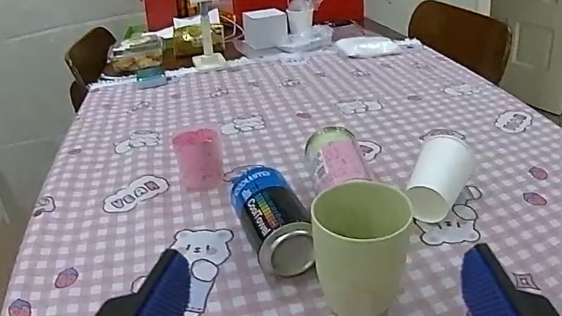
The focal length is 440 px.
To help someone find the pink-labelled can near [335, 156], should I tell them to look right of the white paper cup near [438, 175] in the image? -> no
Approaching the white paper cup near [438, 175] to sweep it apart from the dark blue tin can near [271, 218]: come at it from the right or left, in camera terms? -> left
Would the pale green plastic cup near [360, 249] need a longer hook than the pink-labelled can near [335, 156] to pull it in to the camera? -> no
Someone named the side of the pale green plastic cup near [360, 249] that the dark blue tin can near [271, 218] is on and got it right. Which side did they name, left or right? -> left
